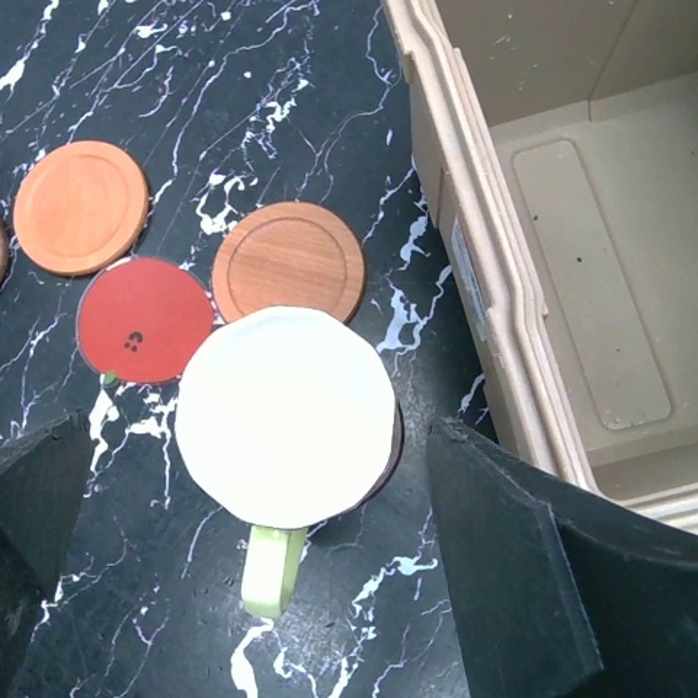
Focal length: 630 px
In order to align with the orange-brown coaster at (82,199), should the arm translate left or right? left
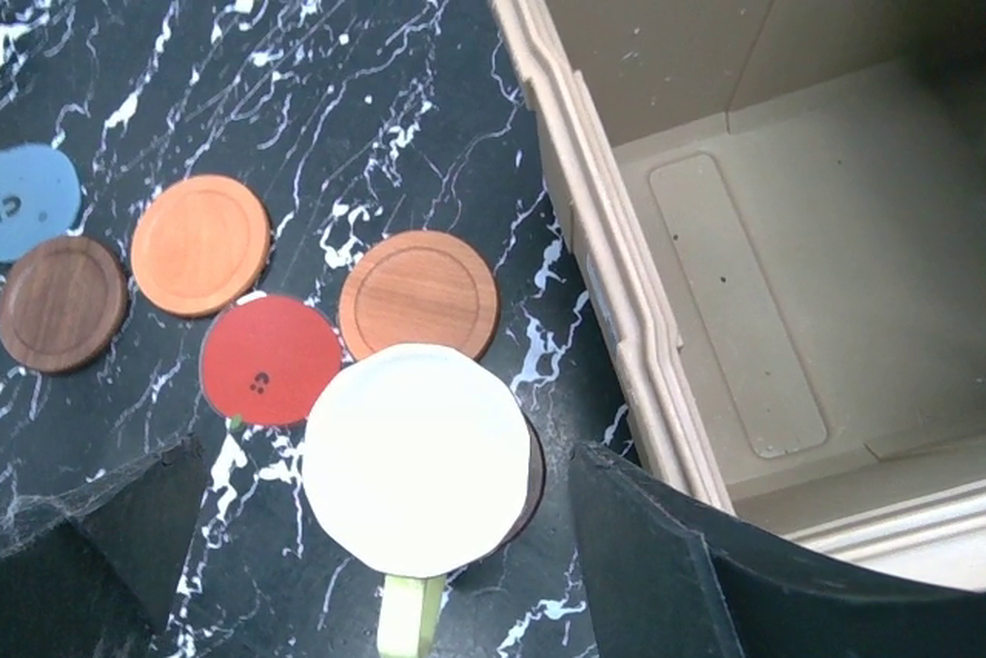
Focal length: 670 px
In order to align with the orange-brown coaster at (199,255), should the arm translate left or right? left
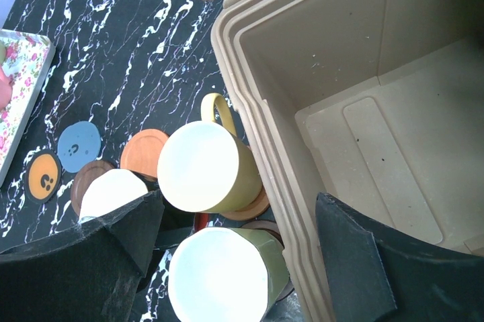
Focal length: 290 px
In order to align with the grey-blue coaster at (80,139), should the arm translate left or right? left
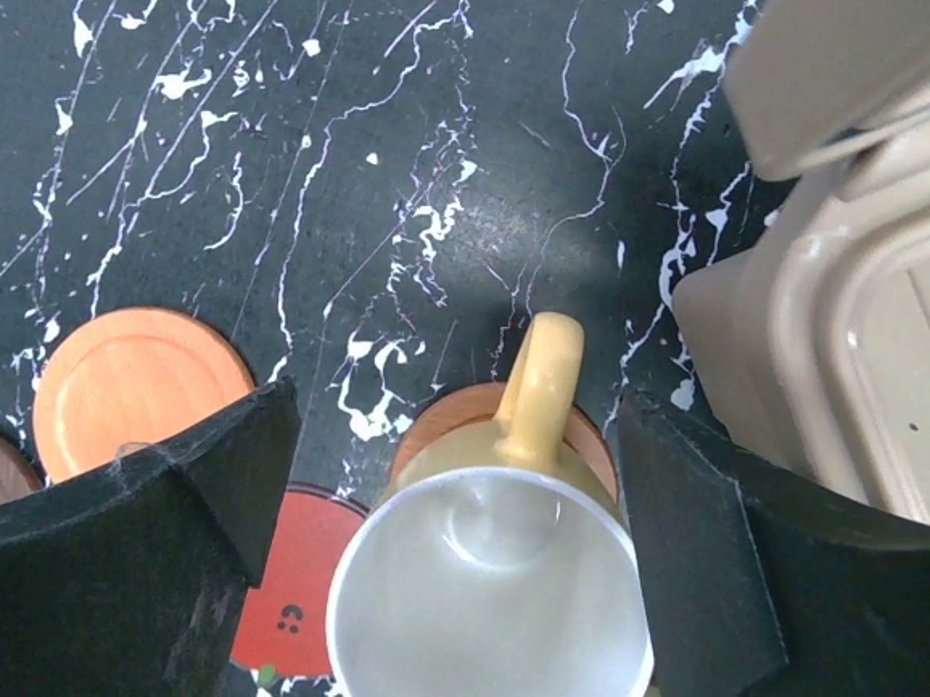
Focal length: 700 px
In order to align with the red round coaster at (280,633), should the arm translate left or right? left
